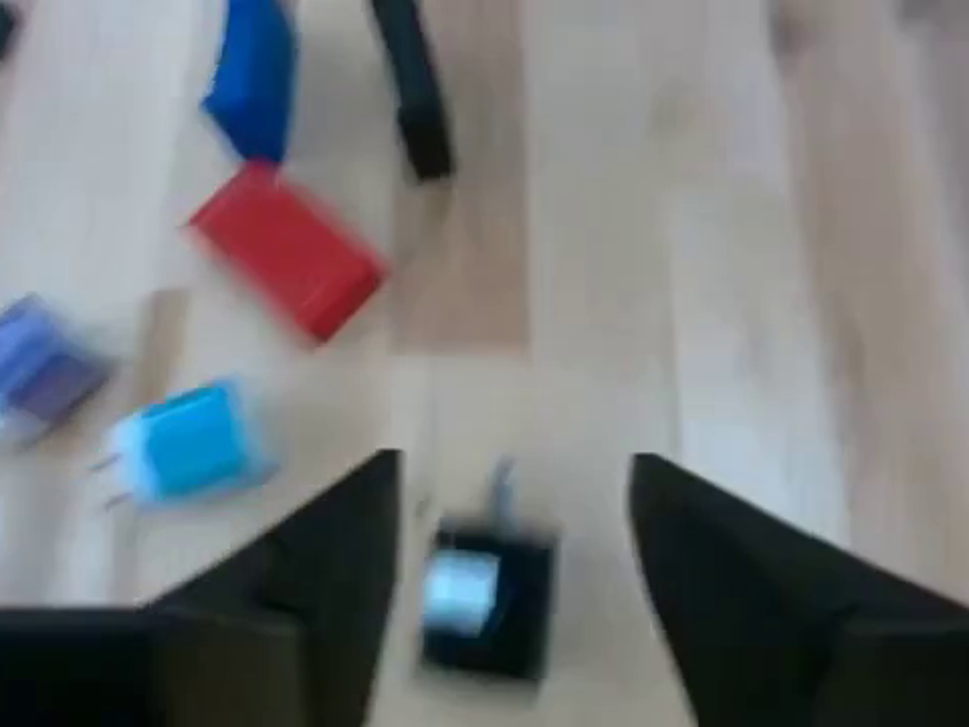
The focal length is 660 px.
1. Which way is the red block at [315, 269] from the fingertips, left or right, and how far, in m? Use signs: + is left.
0.056
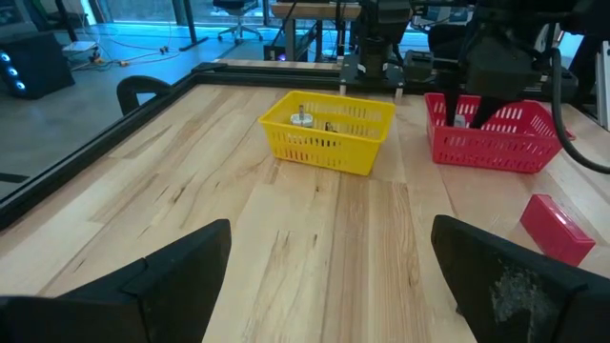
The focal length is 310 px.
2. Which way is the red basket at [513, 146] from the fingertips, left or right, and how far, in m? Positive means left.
-0.229
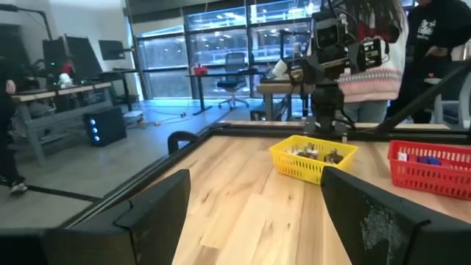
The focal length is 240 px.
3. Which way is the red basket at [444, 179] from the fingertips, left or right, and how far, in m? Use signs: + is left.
-0.334
